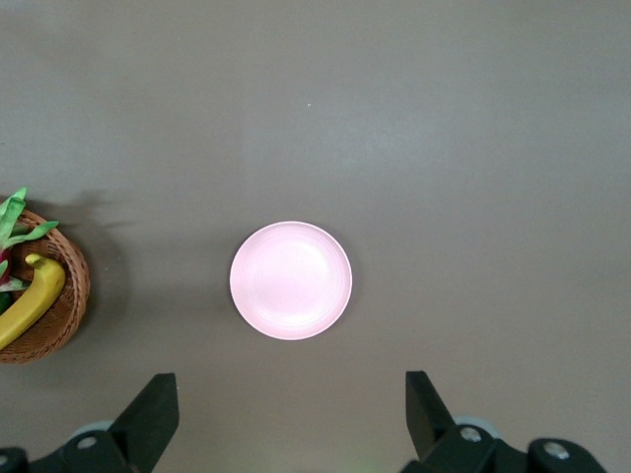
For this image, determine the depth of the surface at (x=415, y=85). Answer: Roughly 613 millimeters from the viewpoint.
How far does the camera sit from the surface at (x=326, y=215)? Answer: Its depth is about 637 millimeters.
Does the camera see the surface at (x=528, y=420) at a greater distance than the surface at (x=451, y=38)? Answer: Yes.
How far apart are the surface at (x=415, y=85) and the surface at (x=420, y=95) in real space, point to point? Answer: Roughly 17 millimeters.
